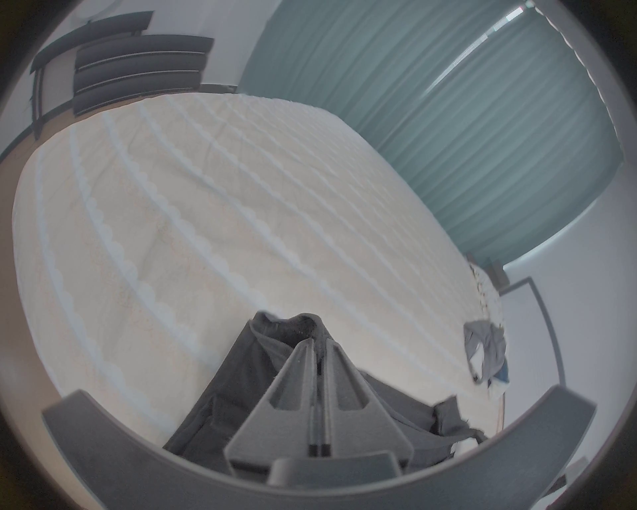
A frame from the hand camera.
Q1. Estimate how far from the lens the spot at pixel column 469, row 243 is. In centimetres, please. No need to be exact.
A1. 132

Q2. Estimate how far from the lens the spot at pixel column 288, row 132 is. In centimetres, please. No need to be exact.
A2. 43

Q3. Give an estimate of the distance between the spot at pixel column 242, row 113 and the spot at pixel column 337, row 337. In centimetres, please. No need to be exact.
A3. 56

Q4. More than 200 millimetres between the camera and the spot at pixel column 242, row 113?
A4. yes

